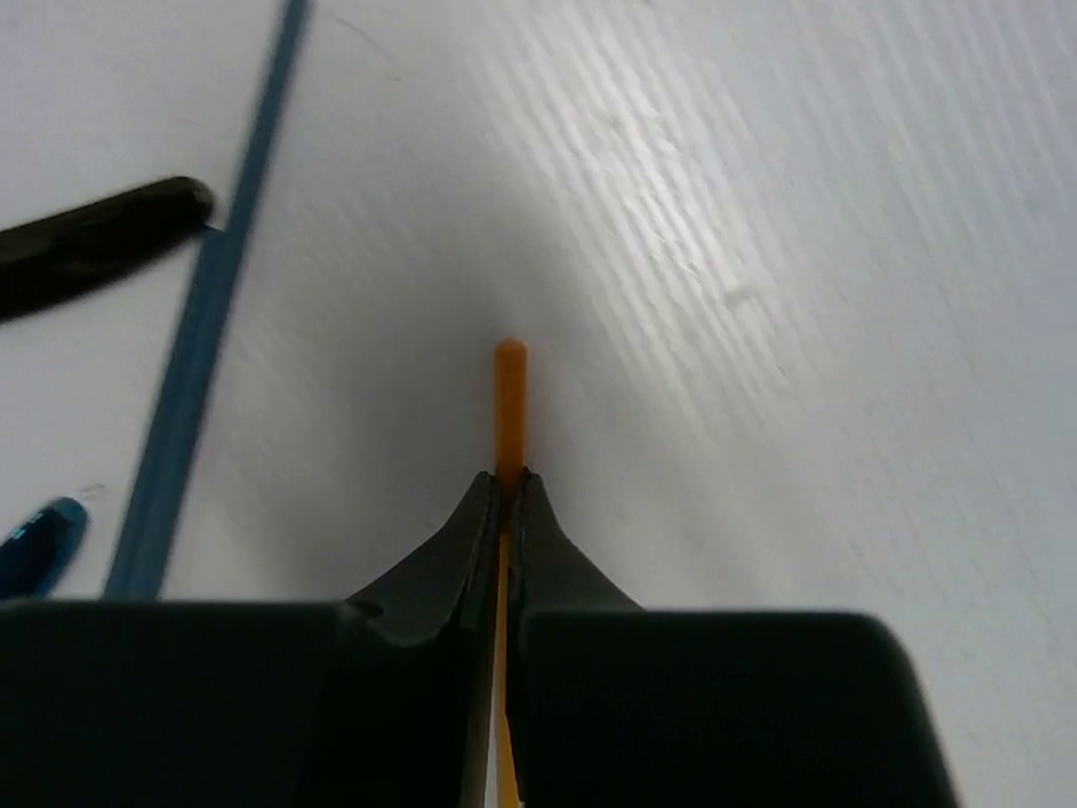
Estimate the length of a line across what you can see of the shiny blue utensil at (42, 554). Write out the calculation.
True size ≈ 1.4 cm
Endpoints: (16, 528), (61, 574)
Apparent size = √((61 - 16)² + (574 - 528)²) = 64 px
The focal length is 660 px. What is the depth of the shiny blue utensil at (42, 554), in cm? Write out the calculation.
Depth = focal length · true size / apparent size = 660 · 1.4 / 64 = 14.4 cm
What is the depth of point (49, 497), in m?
0.15
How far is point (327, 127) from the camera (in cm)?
13.1
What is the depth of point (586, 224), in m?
0.14
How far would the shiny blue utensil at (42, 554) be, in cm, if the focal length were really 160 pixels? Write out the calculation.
Depth = focal length · true size / apparent size = 160 · 1.4 / 64 = 3.5 cm
